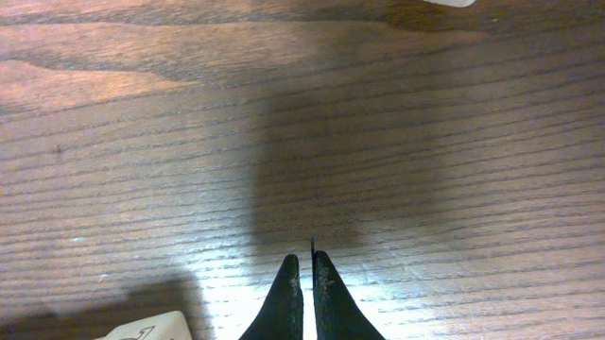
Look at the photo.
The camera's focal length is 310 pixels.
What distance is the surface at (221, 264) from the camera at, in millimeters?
Approximately 117mm.
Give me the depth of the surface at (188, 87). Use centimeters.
About 11.3cm.
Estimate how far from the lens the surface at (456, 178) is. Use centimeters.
That's 10.8cm.
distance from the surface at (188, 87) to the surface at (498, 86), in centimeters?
Somewhere around 11.0cm.
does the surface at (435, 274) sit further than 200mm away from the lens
No.
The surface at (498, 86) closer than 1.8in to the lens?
No.
